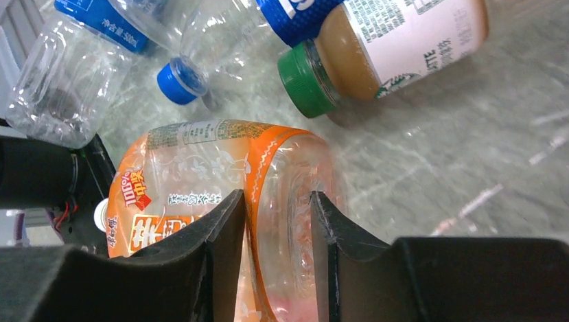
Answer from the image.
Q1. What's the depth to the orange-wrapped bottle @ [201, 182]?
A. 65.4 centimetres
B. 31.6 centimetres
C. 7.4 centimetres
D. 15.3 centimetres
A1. D

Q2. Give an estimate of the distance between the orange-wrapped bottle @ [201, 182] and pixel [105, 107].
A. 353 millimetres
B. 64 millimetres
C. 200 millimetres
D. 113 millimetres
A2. C

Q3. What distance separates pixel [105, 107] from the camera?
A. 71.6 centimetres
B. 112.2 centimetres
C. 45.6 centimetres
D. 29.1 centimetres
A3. D

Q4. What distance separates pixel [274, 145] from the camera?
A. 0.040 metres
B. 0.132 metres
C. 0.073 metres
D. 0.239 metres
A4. B

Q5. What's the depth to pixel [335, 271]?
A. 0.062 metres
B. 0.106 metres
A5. A

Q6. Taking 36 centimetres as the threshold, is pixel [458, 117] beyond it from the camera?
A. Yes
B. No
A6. B

